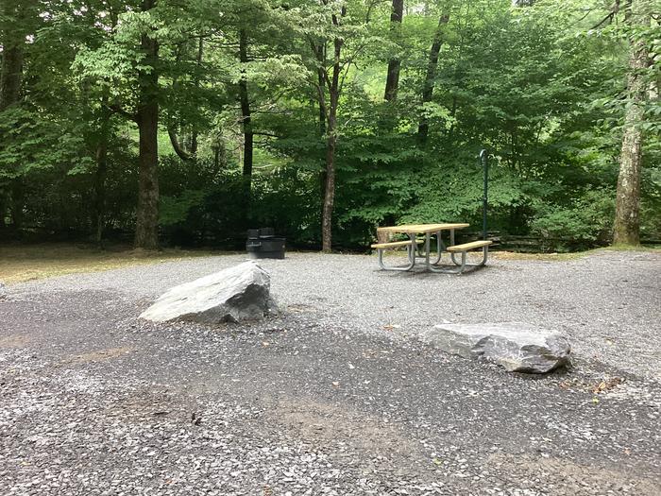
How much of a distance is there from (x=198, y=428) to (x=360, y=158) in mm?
9617

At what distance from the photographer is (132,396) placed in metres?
2.84

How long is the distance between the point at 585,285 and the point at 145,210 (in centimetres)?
917

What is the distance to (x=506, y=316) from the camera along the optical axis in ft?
15.2

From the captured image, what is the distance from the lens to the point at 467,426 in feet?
8.15

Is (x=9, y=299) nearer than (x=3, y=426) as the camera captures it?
No

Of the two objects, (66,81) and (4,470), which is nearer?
(4,470)

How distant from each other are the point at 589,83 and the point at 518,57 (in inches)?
65.8

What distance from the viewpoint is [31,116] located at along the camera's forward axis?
9914 mm

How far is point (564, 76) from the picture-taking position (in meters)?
10.5

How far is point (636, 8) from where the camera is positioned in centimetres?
626

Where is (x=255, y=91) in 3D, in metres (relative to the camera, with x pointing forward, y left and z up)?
(11.90, 1.89, 3.95)

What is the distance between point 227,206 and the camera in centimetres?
1342

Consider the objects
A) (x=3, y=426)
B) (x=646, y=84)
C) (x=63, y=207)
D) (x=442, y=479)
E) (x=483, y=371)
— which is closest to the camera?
(x=442, y=479)

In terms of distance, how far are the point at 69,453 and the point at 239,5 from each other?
9.17 m

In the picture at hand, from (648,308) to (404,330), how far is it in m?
2.69

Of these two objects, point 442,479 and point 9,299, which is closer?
point 442,479

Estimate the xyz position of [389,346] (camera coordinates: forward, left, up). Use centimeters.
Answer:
(377, -47, -78)

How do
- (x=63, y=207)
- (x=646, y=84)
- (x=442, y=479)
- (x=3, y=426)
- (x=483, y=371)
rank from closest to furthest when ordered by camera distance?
(x=442, y=479) → (x=3, y=426) → (x=483, y=371) → (x=646, y=84) → (x=63, y=207)

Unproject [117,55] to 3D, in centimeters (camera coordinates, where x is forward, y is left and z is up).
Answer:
(824, 372, 336)

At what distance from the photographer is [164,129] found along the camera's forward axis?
13625 millimetres

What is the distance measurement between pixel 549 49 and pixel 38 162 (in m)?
11.3

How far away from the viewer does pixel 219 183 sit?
13734mm
